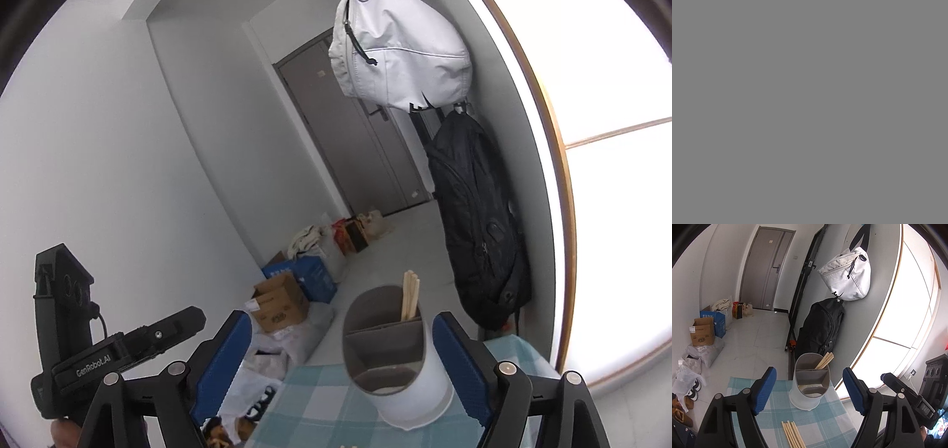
depth of the grey-and-white utensil holder at 812,383
Options: 133.4 cm | 33.1 cm | 66.4 cm | 16.5 cm
33.1 cm
What's the depth of pixel 841,287 in this frame?
Options: 42.4 cm | 69.6 cm
42.4 cm
distance camera the black backpack at 821,331
Options: 160.1 cm | 90.7 cm | 29.1 cm | 51.4 cm
51.4 cm
